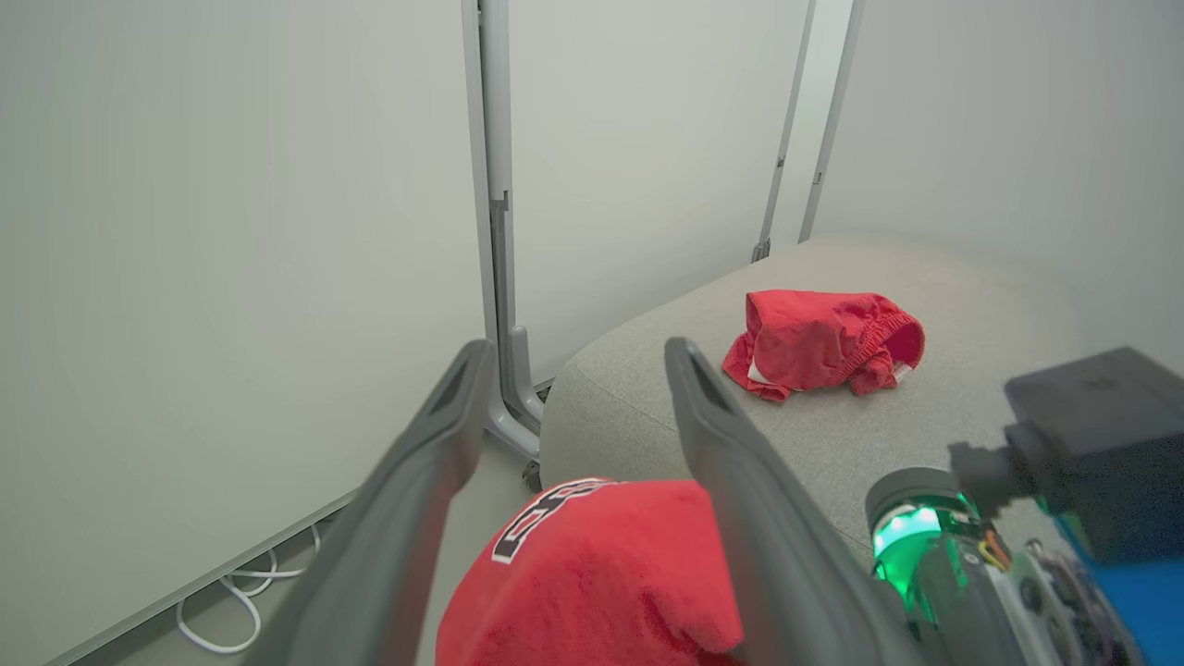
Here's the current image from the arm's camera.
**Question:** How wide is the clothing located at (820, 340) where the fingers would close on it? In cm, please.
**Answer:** 9.8cm

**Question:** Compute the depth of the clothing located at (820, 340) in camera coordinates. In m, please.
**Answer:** 0.448m

